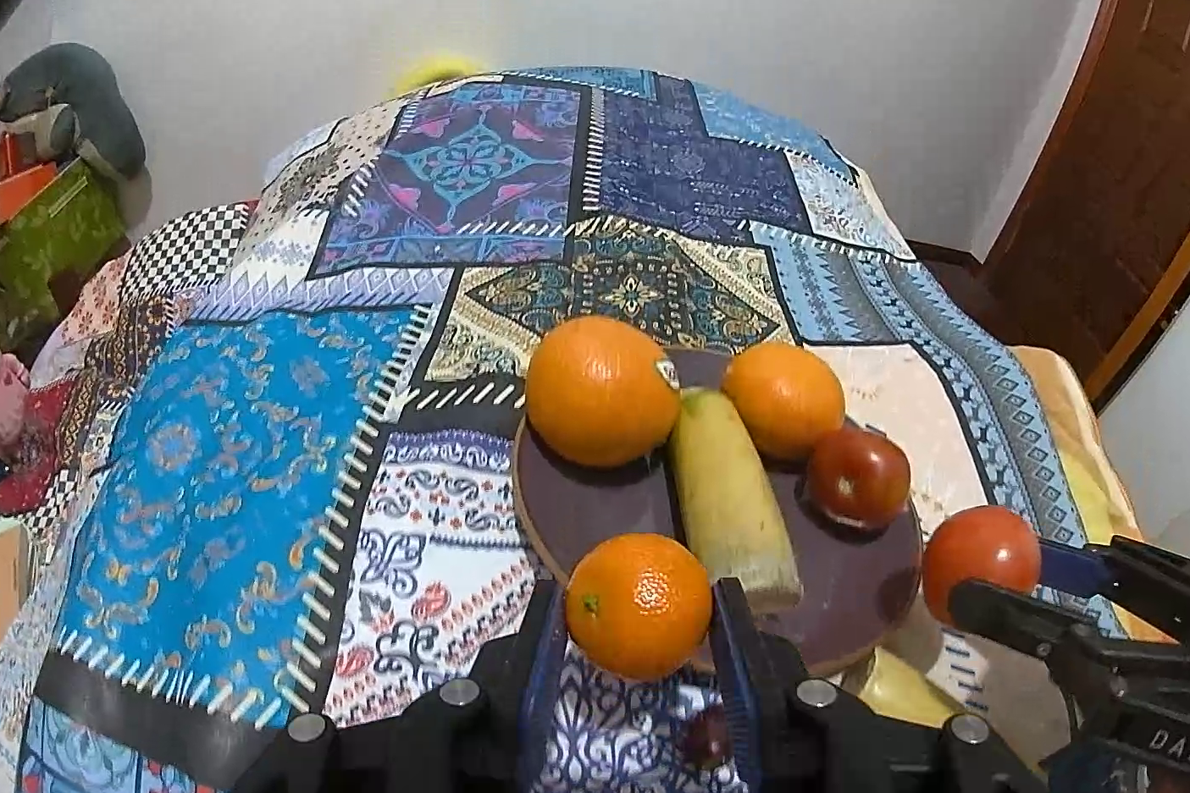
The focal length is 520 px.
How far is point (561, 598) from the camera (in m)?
0.113
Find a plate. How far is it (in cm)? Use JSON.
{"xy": [849, 593], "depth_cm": 20.7}
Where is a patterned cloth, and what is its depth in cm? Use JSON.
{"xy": [218, 423], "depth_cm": 21.3}
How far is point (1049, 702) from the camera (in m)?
0.187
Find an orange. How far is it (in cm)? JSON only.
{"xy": [639, 603], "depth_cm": 10.5}
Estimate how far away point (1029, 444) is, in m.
0.280
